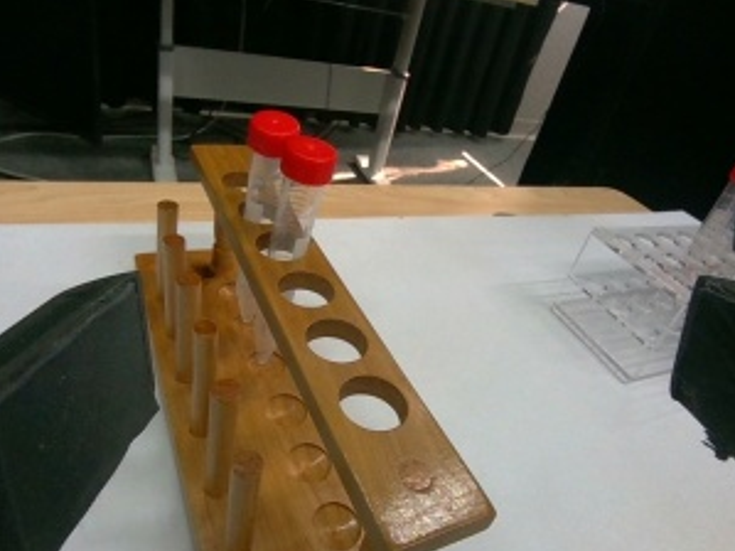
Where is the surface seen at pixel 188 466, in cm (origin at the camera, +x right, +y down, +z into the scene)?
(-7.3, 7.8, 21.6)

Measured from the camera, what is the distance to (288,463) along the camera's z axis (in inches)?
8.94

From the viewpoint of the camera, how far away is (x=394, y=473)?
152 millimetres

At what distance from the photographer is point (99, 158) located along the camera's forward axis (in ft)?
5.533

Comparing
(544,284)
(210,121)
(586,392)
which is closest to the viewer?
(586,392)

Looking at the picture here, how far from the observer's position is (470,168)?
230.7 cm

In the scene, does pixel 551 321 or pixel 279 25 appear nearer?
pixel 551 321

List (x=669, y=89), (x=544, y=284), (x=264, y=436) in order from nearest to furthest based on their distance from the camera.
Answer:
(x=264, y=436) < (x=544, y=284) < (x=669, y=89)

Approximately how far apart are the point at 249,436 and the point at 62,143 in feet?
5.955

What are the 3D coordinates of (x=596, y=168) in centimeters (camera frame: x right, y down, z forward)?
(65.3, -30.6, 153.0)

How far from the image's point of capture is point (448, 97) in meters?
2.466

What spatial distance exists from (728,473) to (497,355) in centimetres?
14.3

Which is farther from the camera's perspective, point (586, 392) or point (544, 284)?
point (544, 284)

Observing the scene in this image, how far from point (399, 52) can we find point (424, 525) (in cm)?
179.4

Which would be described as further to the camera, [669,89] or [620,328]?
[669,89]

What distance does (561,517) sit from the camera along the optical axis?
256mm

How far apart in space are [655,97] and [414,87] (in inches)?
47.90

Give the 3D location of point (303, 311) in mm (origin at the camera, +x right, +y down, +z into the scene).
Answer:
(-24, 13, 202)

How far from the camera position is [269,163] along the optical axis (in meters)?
0.223

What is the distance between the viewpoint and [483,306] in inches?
15.23

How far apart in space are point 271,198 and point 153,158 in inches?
63.57

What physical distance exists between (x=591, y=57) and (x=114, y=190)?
1362 millimetres

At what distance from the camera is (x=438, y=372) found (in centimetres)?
31.8
